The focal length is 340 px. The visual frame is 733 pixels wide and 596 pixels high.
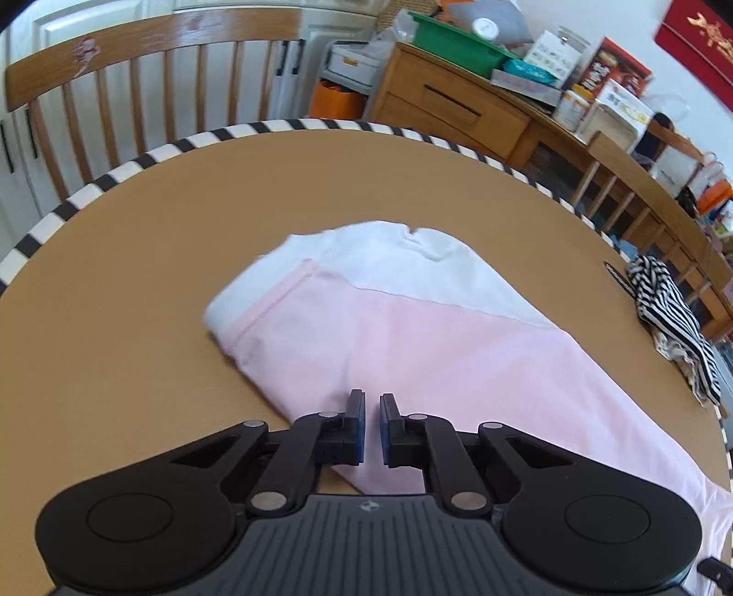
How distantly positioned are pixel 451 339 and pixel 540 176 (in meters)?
0.772

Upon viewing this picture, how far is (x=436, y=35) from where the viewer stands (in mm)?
640

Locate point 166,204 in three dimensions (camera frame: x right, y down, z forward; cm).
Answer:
(-15.8, -8.9, 22.3)

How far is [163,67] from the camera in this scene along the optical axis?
0.346 m

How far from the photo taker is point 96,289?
0.167 metres

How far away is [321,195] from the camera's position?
0.278m

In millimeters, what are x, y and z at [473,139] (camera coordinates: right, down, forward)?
(264, -461, 764)

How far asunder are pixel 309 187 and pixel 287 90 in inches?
38.58

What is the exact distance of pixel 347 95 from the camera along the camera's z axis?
0.896m

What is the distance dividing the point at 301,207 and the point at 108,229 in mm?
156

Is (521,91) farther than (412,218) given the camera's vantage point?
Yes

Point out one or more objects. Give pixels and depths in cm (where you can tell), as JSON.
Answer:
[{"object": "striped garment", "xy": [674, 317]}, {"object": "round brown table", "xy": [138, 275], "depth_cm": 18.2}]

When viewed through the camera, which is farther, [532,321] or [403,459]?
[532,321]

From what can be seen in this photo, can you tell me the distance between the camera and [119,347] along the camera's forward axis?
0.154m

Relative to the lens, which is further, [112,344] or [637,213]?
[637,213]

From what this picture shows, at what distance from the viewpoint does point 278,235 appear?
236 mm

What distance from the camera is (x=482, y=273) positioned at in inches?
9.65

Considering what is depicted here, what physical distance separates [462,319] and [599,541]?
17.4cm
